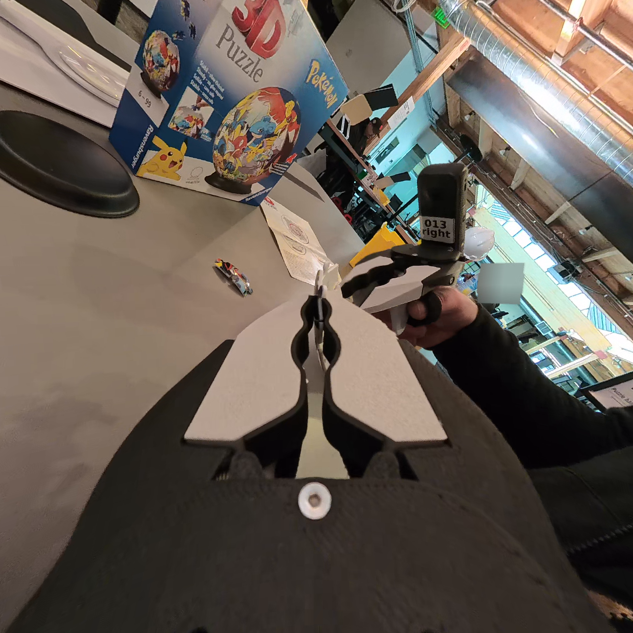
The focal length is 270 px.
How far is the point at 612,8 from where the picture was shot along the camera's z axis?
250.8 centimetres

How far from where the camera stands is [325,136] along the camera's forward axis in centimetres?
227.9

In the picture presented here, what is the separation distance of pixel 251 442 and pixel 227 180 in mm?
339

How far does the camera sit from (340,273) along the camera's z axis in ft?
1.69

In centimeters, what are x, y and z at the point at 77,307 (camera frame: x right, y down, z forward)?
(-13.0, -0.5, 14.4)

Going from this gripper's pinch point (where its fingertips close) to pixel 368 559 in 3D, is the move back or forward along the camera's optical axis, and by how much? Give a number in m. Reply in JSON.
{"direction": "back", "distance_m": 0.101}

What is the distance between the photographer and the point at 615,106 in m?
2.77

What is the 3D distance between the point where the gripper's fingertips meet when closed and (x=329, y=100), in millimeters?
306

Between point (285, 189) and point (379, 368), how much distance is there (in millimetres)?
595

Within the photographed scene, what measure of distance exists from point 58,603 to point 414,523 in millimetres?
57

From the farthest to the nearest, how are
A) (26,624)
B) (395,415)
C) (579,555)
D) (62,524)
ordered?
(579,555) > (62,524) > (395,415) > (26,624)

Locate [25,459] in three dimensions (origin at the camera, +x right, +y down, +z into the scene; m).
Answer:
(-0.110, 0.054, 0.100)

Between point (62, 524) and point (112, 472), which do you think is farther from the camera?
point (62, 524)

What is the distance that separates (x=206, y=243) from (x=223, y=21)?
0.16 meters

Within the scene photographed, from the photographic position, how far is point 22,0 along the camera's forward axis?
28.5 cm

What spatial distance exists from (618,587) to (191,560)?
252mm

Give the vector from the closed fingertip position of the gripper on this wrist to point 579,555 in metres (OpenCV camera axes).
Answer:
(0.172, 0.166, 0.031)

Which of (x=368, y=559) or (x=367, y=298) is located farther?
(x=367, y=298)

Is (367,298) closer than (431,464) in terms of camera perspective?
No

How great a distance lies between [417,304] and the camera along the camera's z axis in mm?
246

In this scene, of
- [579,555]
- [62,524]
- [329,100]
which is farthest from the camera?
[329,100]

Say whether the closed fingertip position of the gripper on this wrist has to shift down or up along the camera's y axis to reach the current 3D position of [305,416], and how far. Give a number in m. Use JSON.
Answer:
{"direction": "down", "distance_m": 0.040}

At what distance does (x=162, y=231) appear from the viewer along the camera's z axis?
22.8 cm

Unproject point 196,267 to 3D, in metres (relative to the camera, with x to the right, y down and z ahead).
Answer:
(-0.105, -0.042, 0.231)

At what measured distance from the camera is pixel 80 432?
0.12 metres

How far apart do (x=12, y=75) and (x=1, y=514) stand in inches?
12.05

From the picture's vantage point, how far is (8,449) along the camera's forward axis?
0.10m
